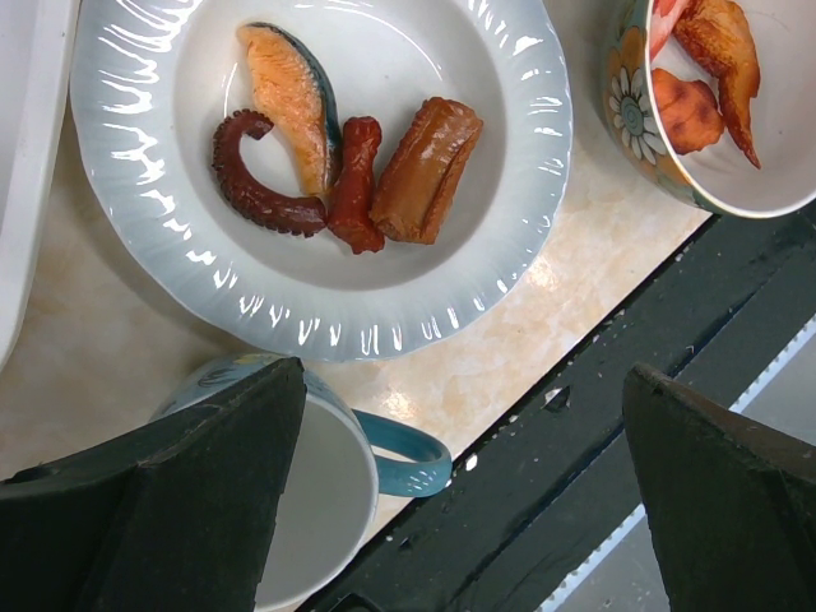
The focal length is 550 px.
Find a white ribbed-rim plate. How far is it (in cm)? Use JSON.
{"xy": [315, 302], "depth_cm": 24.6}
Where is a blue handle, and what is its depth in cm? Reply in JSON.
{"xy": [416, 478], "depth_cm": 21.7}
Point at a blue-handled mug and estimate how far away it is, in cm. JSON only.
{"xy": [338, 477], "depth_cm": 19.8}
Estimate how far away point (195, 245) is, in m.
0.224
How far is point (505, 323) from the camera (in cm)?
31.9
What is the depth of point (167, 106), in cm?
21.7
